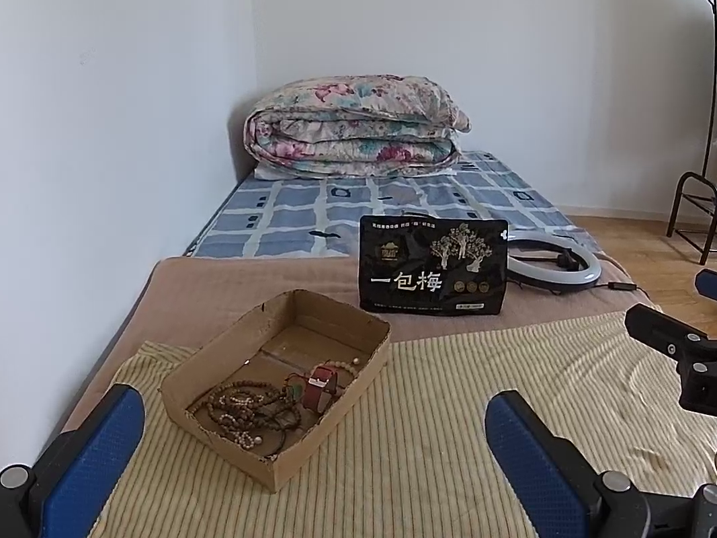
Which object, the red watch or the black snack bag, has more distance to the camera? the black snack bag
How far does the camera sit from the open cardboard box? approximately 57.5 cm
What's the distance to the folded floral quilt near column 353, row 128 from the camera position? approximately 129.0 cm
Could a parallel gripper set to 30 cm close around the black snack bag? True or false? true
